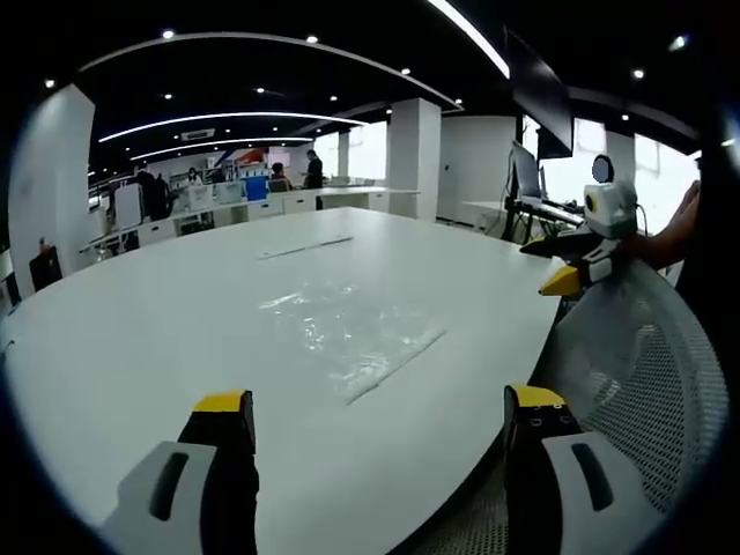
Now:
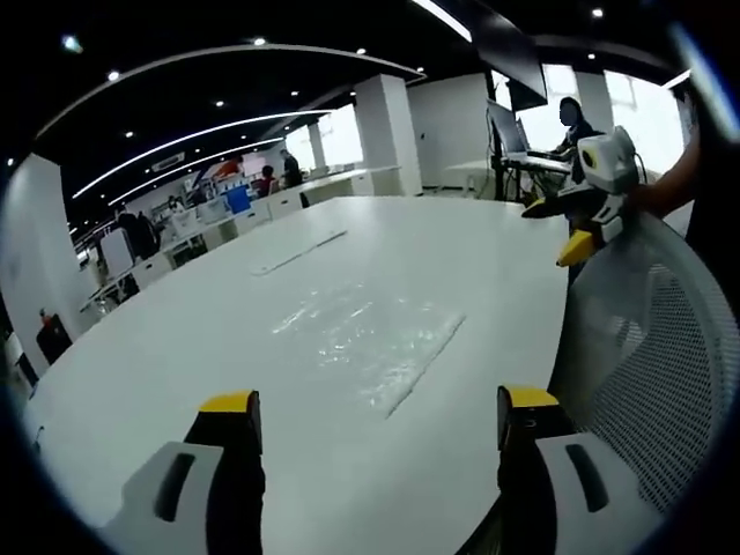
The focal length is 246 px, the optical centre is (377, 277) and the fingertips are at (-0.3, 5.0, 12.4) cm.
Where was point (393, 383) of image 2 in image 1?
[363, 375]
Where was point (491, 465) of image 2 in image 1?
[461, 462]
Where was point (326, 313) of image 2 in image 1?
[316, 303]
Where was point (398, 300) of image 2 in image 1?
[389, 305]
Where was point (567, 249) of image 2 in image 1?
[551, 280]
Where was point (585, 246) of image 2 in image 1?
[570, 281]
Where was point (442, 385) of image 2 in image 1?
[410, 386]
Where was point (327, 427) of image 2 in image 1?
[290, 401]
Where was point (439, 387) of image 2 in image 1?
[407, 387]
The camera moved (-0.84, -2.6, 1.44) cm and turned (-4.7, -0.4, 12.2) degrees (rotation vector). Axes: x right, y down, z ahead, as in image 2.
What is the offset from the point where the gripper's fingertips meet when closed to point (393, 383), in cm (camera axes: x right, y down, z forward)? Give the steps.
In image 1: (363, 375)
Lens distortion: too large to triangulate
Depth ≈ 23.1 cm
Right of the camera ≈ 1.7 cm
Down from the camera ≈ 10.7 cm
From the fingertips = (right, down, depth) - fingertips = (1.7, 10.7, 23.1) - (-0.3, 5.0, 12.4) = (2.0, 5.7, 10.7) cm
Would the fingertips close on that exact spot? no
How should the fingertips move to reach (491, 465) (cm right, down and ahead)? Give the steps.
In image 1: (461, 462)
Lens distortion: too large to triangulate
Depth ≈ 13.2 cm
Right of the camera ≈ 8.9 cm
Down from the camera ≈ 14.5 cm
From the fingertips = (right, down, depth) - fingertips = (8.9, 14.5, 13.2) - (-0.3, 5.0, 12.4) = (9.2, 9.5, 0.8) cm
Would the fingertips close on that exact spot? no
